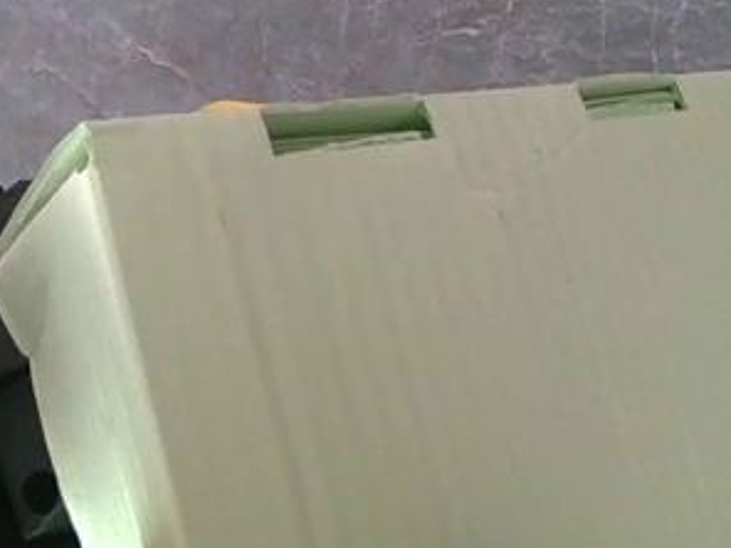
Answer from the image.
Between point column 628, row 467 and point column 322, row 45, the object deeper in the scene is point column 322, row 45.
Point column 225, row 524 is at a depth of 8.1 cm.
From the viewpoint of this photo, point column 334, row 383 is 8.9 cm away.
The actual distance between point column 225, row 524 and point column 112, row 470 is close to 1.8 cm.
The distance between the lens and point column 337, row 287 is 9.2 cm.
As the crow flies, point column 628, row 467 to point column 448, row 457 is 2.6 cm.
The photo places point column 448, row 457 at a depth of 9.4 cm.
